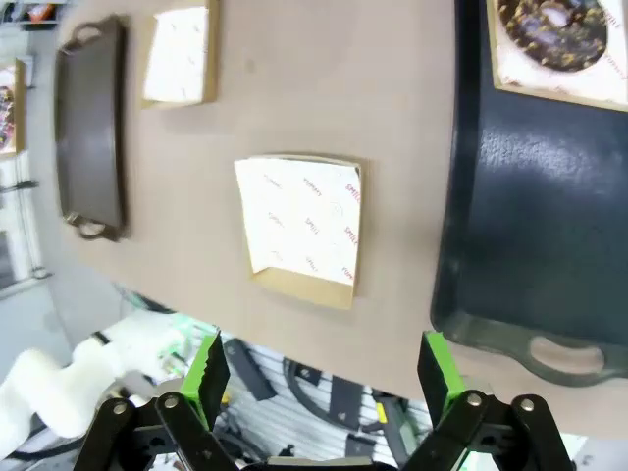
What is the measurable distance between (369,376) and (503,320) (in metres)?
0.172

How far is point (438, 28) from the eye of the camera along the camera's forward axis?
260mm

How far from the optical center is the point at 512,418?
86 mm

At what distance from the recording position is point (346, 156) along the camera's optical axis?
0.337 meters

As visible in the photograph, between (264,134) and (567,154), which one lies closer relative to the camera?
(567,154)

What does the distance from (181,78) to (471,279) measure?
415 mm

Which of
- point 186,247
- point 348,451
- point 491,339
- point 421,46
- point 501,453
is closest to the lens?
point 501,453

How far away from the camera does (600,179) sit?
22.5 cm

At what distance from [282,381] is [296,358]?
0.276 metres

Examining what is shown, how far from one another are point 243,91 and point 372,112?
15.3cm

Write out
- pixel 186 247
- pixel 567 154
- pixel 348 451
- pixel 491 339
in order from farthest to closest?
pixel 348 451
pixel 186 247
pixel 491 339
pixel 567 154

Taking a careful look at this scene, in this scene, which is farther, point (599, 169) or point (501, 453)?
point (599, 169)

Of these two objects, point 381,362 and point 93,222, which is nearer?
point 381,362

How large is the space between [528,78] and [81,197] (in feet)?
2.440

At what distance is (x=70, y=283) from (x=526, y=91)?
11.021 feet

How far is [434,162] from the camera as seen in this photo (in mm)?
298

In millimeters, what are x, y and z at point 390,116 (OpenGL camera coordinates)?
(68, 116, -305)

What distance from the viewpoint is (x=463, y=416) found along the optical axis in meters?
0.085

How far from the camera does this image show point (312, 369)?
622 millimetres

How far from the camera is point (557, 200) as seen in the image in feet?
0.815

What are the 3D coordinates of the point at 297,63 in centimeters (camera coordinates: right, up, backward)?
(-1.8, 18.3, -33.1)

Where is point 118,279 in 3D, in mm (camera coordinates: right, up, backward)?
(-379, -68, -614)

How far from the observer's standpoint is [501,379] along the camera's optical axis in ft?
1.045
